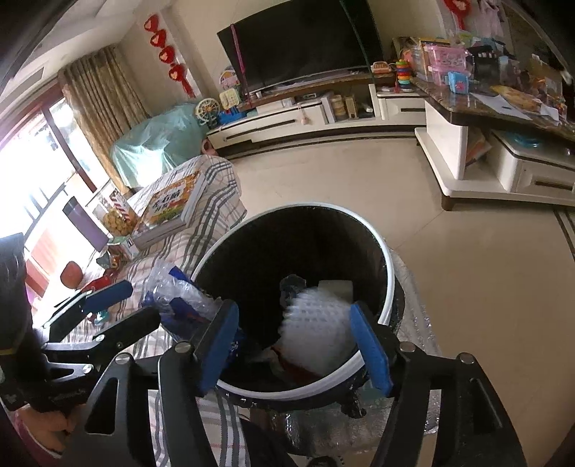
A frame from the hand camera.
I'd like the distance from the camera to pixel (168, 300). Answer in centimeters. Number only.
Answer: 14.4
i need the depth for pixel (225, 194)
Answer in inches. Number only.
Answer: 18.1
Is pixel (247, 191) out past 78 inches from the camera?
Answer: no
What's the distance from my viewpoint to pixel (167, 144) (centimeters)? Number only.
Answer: 154.9
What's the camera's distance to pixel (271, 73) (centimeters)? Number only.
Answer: 135.3
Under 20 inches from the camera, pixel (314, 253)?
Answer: yes
